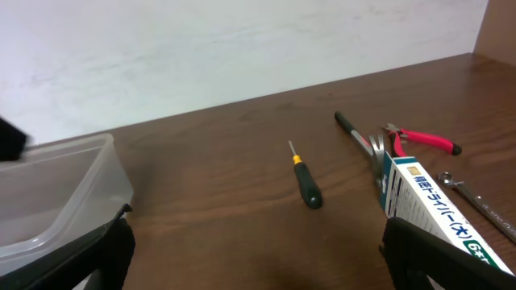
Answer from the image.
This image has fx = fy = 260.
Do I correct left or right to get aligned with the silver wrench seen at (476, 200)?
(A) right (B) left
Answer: (A) right
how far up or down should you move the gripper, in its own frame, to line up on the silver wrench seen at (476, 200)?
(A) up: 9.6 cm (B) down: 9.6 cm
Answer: (B) down: 9.6 cm
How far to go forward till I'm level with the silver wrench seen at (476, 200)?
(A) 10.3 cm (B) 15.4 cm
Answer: (B) 15.4 cm
